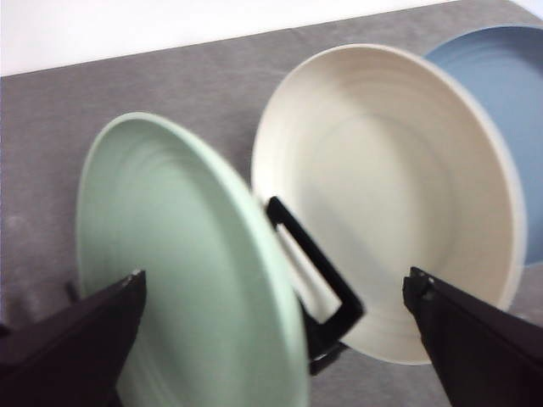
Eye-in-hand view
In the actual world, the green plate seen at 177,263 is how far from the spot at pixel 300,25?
Just about 535 mm.
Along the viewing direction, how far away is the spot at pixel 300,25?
Roughly 632 mm from the viewpoint.
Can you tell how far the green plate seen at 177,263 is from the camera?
Looks like 217 mm.
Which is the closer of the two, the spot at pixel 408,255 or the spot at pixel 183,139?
I'd say the spot at pixel 183,139.
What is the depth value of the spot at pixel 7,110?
I'd estimate 421 mm.
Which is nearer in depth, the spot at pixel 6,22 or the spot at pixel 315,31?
It's the spot at pixel 6,22.
